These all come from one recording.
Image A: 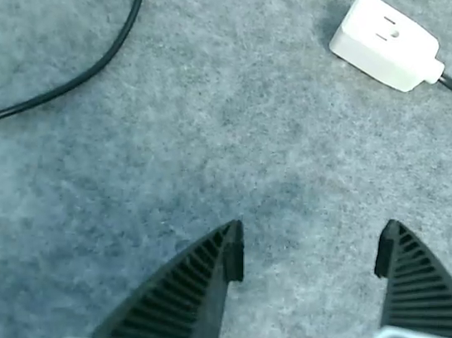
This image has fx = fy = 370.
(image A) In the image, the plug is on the right.
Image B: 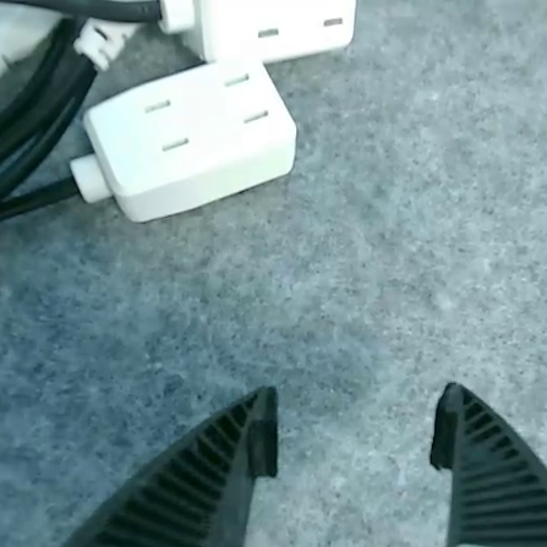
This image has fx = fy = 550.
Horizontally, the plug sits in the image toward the left.
